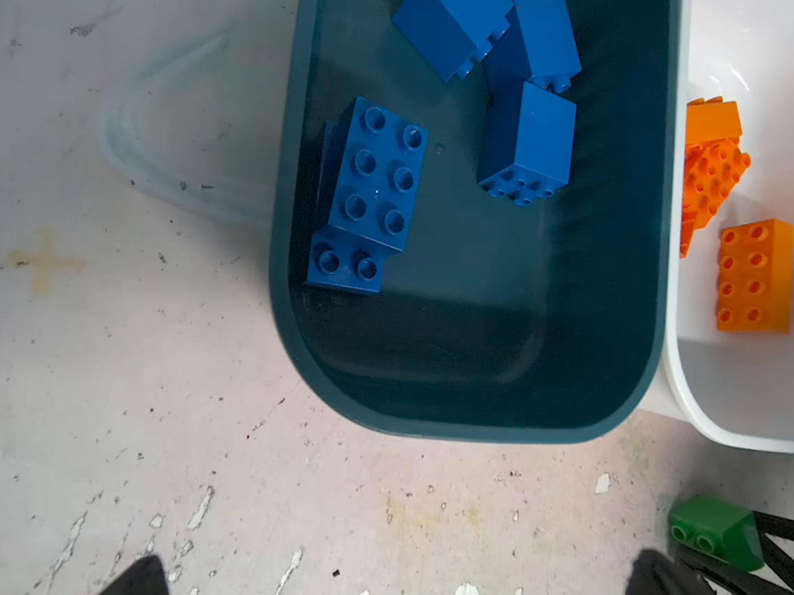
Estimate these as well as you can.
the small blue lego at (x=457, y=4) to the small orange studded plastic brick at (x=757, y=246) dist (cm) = 23.2
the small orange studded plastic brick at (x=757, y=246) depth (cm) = 29.1
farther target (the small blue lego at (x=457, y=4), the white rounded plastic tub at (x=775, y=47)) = white rounded plastic tub
